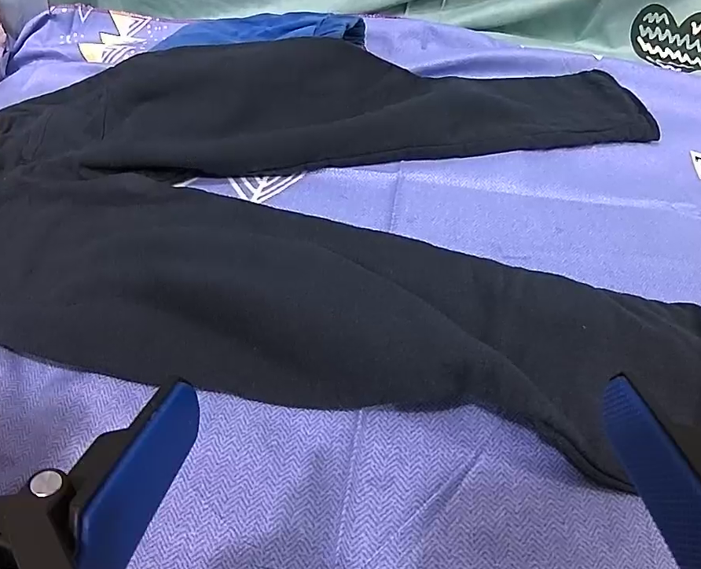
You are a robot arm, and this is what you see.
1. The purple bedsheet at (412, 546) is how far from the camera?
156 millimeters
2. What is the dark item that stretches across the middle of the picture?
A pair of pants
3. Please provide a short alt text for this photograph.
Black pants lie spread on a purple patterned sheet in front of two blue gripper fingers.
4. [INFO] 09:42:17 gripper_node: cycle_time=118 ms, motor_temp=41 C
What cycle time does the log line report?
The log line reports a cycle time of 118 ms.
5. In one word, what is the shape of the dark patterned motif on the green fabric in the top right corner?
Heart
